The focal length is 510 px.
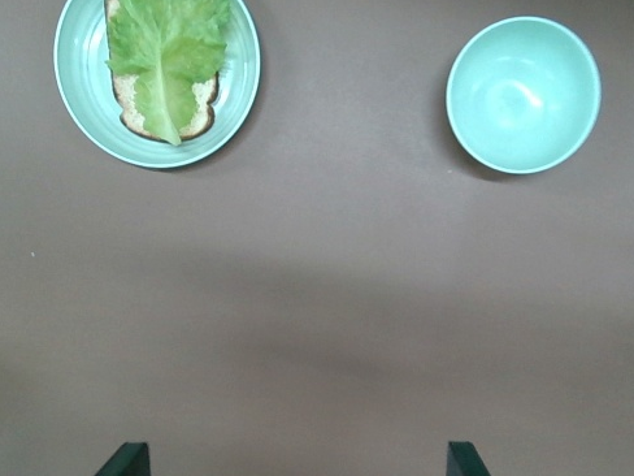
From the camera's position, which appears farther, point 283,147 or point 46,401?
point 46,401

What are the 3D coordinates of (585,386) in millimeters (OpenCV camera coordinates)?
(283, 157, 513)

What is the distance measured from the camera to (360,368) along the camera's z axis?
52.6cm

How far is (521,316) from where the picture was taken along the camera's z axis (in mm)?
511

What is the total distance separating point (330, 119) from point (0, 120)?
0.340 metres

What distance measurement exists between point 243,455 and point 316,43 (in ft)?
1.440

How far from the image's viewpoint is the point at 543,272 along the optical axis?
50.6cm

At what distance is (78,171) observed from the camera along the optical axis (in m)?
0.529

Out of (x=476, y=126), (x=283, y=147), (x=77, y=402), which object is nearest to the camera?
(x=476, y=126)

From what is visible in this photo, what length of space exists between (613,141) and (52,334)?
2.022 feet

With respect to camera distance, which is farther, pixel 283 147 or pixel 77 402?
pixel 77 402

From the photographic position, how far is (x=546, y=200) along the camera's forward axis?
0.500 meters

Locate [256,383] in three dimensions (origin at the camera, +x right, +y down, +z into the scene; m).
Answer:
(-0.065, 0.156, 0.535)

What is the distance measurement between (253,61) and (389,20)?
137mm

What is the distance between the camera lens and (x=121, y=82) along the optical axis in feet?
1.638

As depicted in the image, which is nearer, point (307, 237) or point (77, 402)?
point (307, 237)

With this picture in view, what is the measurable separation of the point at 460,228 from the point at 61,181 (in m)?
0.414

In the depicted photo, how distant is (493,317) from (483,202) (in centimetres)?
12.0

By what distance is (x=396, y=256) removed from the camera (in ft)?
1.685

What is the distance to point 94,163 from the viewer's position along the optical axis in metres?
0.527

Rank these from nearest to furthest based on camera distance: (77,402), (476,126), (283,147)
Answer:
1. (476,126)
2. (283,147)
3. (77,402)

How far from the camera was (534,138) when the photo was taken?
0.476 meters

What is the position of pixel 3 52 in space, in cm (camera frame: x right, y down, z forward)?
(-31.7, -18.7, 52.3)
